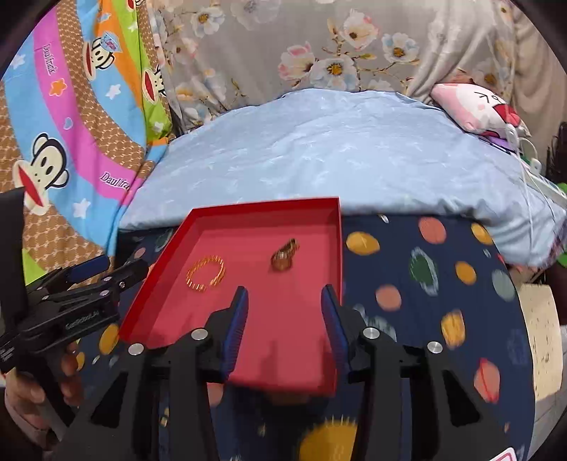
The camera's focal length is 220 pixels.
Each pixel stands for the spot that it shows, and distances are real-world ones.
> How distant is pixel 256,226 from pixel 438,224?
Looks like 0.287 metres.
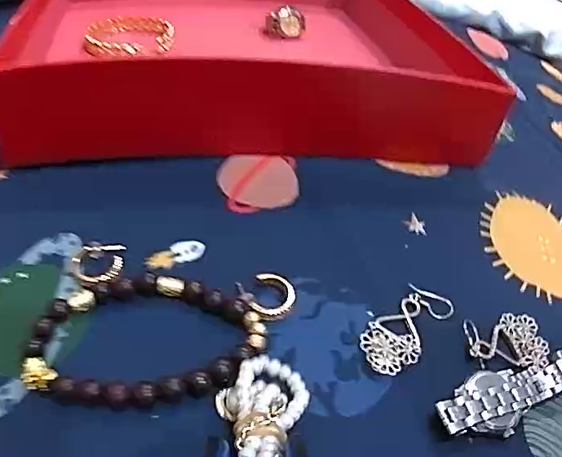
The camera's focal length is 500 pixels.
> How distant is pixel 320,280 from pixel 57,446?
Looks like 0.107 metres.
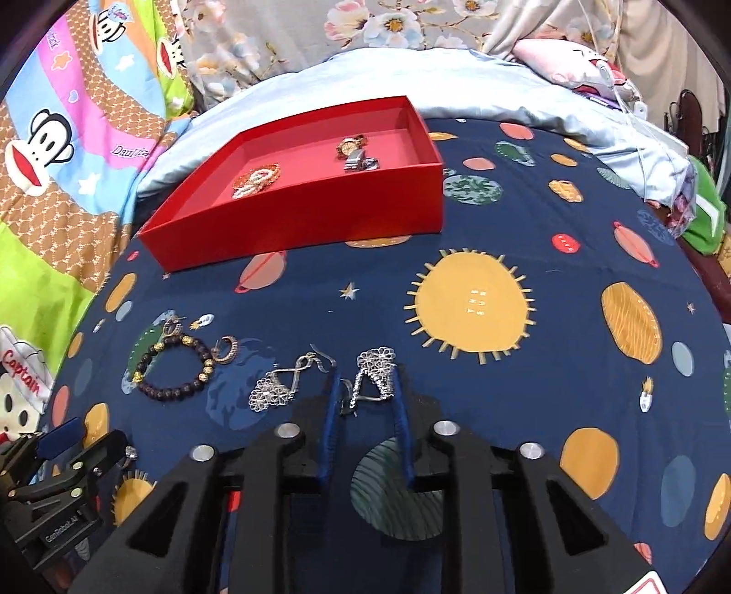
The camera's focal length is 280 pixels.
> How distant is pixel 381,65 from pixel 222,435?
Looks like 0.994 metres.
